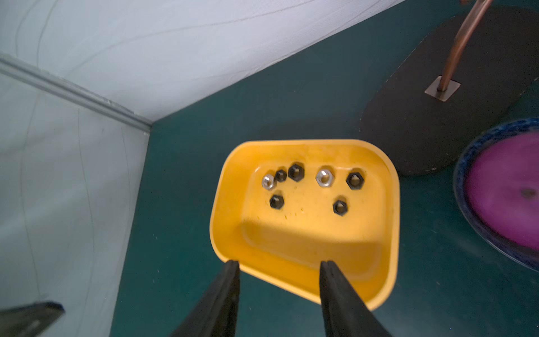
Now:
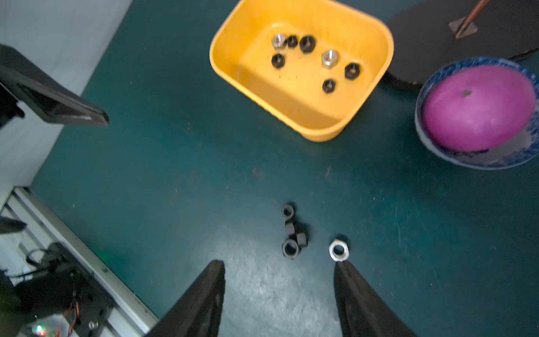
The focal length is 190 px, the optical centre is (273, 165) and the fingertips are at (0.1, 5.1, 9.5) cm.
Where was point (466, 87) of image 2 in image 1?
[520, 183]
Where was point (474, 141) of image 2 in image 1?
out of view
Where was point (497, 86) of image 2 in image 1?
out of view
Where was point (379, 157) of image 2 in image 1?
[452, 272]
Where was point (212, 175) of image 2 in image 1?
out of view
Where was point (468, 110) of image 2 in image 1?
out of view
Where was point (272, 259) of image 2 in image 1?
out of view
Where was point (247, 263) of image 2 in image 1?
out of view
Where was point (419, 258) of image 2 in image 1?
out of view
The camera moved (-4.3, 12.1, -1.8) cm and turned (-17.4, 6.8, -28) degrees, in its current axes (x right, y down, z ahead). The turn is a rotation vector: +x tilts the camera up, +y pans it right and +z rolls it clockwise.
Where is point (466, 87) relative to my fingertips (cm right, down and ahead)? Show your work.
Same point in image 1: (520, 183)
Lens distortion: small
With the camera's turn undone = (520, 183) rotated by (17.4, -6.8, 28) degrees = (438, 219)
Disparity in y = 219 - 87 = 132 px
Pixels from centre = 219 - 165 = 54 px
Depth = (focal length · move down - pixels from centre · move ahead) / disparity = (190 · 12.1 - 54 · (-1.8)) / 132 = (2299 - (-97.2)) / 132 = 2396.2 / 132 = 18.2 cm
Right of the camera ≈ 18.6 cm
Down from the camera ≈ -7.0 cm
Offset = (right, down, depth) - fingertips = (18.6, -7.0, 18.2) - (0.1, 5.1, 9.5) = (18.5, -12.1, 8.7) cm
Between the fingers? no
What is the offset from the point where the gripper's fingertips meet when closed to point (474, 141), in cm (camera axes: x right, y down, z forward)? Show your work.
Same point in image 1: out of view, so can't triangulate
Depth by eye ≈ 19.1 cm
Right of the camera ≈ 20.4 cm
Down from the camera ≈ -2.3 cm
Offset = (right, down, depth) - fingertips = (20.4, -2.3, 19.1) - (0.1, 5.1, 9.5) = (20.3, -7.4, 9.6) cm
Between the fingers? no
